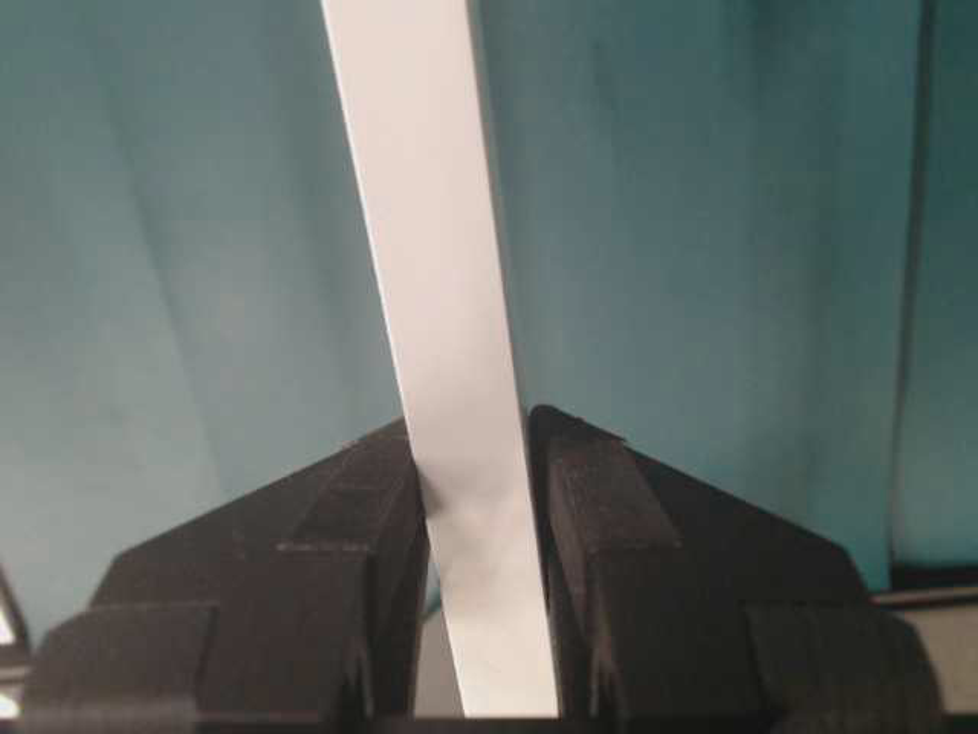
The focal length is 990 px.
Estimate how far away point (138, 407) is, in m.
0.49
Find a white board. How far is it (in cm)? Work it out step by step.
Position in the image: (436, 276)
Edges: (395, 364), (510, 348)
Apparent size = sqrt((510 - 395)^2 + (364 - 348)^2) = 116 px
Physical size ≈ 1.5 cm
Distance = focal length * physical size / apparent size = 990 * 1.5 / 116 = 12.8 cm
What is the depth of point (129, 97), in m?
0.42
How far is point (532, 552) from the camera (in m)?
0.13
